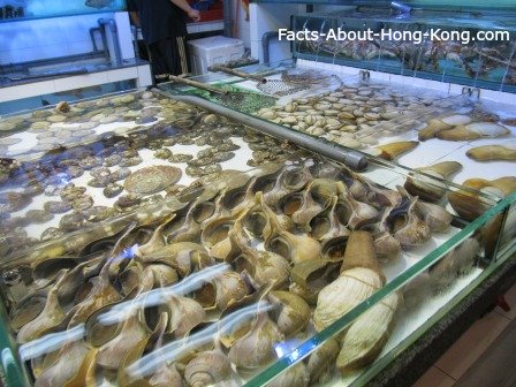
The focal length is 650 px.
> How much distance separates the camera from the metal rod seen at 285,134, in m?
About 2.872 meters
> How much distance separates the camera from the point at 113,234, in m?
About 2.216 meters
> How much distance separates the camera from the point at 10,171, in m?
About 2.889 meters
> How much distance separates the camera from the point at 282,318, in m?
About 1.833 meters
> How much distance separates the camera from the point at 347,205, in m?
About 2.280 meters
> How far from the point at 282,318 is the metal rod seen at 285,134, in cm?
About 121.0 centimeters
